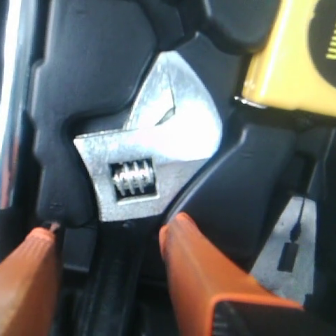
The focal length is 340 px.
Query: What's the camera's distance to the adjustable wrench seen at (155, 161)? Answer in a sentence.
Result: The adjustable wrench seen at (155, 161) lies at roughly 10.5 cm from the camera.
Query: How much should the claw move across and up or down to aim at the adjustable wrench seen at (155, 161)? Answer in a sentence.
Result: To aim the arm at the adjustable wrench seen at (155, 161), jog it 1.1 cm to the right and 3.3 cm up.
